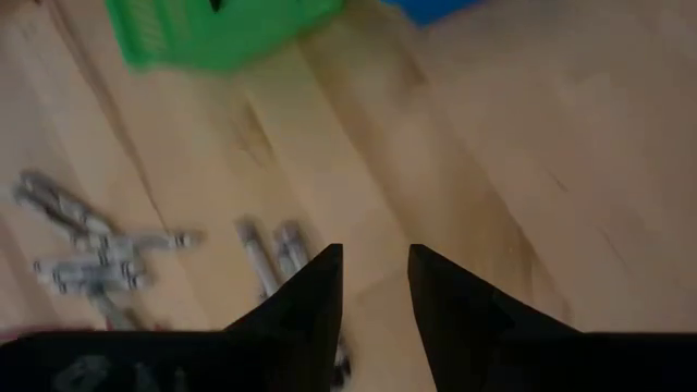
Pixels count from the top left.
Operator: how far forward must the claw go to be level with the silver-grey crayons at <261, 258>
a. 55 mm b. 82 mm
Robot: b
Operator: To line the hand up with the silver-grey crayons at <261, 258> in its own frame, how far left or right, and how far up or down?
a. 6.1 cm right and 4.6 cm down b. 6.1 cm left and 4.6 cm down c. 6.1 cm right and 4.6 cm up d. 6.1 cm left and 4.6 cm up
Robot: b
